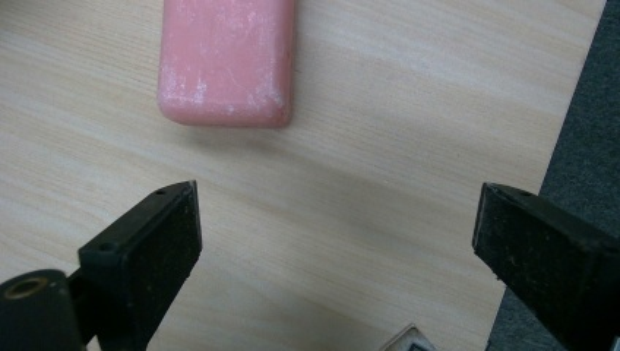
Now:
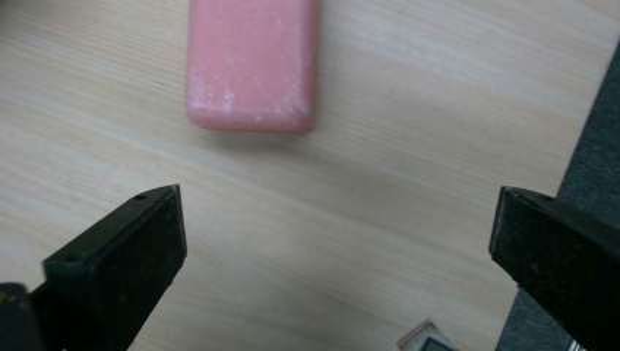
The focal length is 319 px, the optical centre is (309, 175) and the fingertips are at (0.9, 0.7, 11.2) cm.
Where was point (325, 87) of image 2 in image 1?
[302, 83]
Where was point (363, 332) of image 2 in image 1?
[345, 338]
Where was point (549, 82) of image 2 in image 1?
[526, 78]
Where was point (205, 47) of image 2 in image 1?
[178, 38]
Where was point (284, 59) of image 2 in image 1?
[257, 49]
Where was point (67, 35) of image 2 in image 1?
[45, 32]
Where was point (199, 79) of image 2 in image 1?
[172, 70]
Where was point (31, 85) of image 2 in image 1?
[6, 82]
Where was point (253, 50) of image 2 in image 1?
[226, 40]
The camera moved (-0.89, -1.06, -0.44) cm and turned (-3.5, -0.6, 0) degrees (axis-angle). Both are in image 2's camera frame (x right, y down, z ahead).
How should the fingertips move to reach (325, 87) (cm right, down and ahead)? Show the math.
Match in image 1: (302, 83)
Lens distortion: small
Corrected for the turn = (302, 83) rotated by (3.5, 0.6, 0) degrees = (305, 62)
Disparity in y = 62 − 87 = -25 px
Pixels from centre = 62 − 175 = -113 px
Depth = (focal length × move down − pixels from centre × move ahead) / disparity = (319 × (-1.06) − (-113) × (-0.44)) / (-25) = (-338.14 − 49.72) / (-25) = -387.86 / (-25) = 15.5 cm
Right of the camera = (x − centre x) × depth / focal length = (325 − 309) × 15.5 / 319 = 0.8 cm
Down from the camera = (y − centre y) × depth / focal length = (87 − 175) × 15.5 / 319 = -4.3 cm
Offset = (right, down, depth) − fingertips = (0.8, -4.3, 15.5) − (0.9, 0.7, 11.2) = (-0.1, -5.0, 4.3) cm
Would closing now pinch that exact spot? no
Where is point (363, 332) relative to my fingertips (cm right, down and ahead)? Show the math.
Match in image 1: (345, 338)
Lens distortion: small
Corrected for the turn = (345, 338) rotated by (3.5, 0.6, 0) degrees = (347, 314)
Disparity in y = 314 − 332 = -18 px
Pixels from centre = 314 − 175 = 139 px
Depth = (focal length × move down − pixels from centre × move ahead) / disparity = (319 × (-1.06) − 139 × (-0.44)) / (-18) = (-338.14 − (-61.16)) / (-18) = -276.98 / (-18) = 15.4 cm
Right of the camera = (x − centre x) × depth / focal length = (363 − 309) × 15.4 / 319 = 2.6 cm
Down from the camera = (y − centre y) × depth / focal length = (332 − 175) × 15.4 / 319 = 7.6 cm
Offset = (right, down, depth) − fingertips = (2.6, 7.6, 15.4) − (0.9, 0.7, 11.2) = (1.7, 6.9, 4.2) cm
Would closing now pinch that exact spot? no
